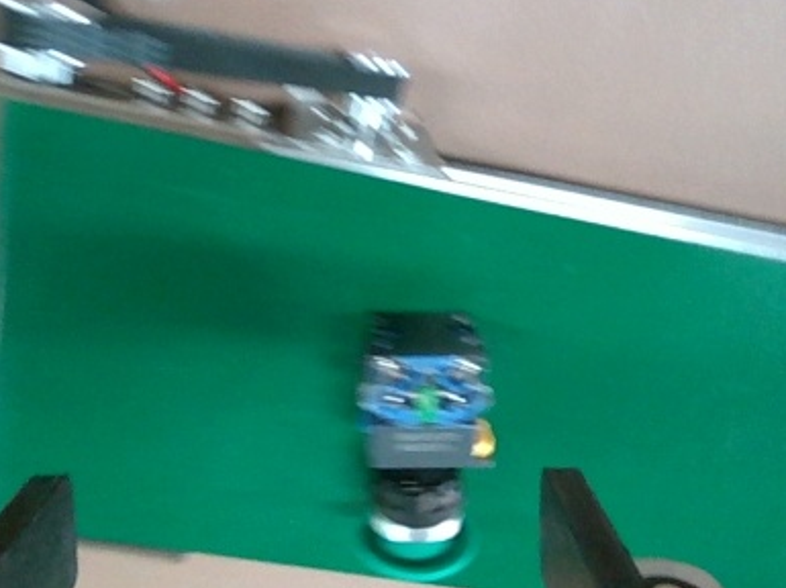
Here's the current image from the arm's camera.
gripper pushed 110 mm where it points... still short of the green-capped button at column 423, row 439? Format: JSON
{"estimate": false}
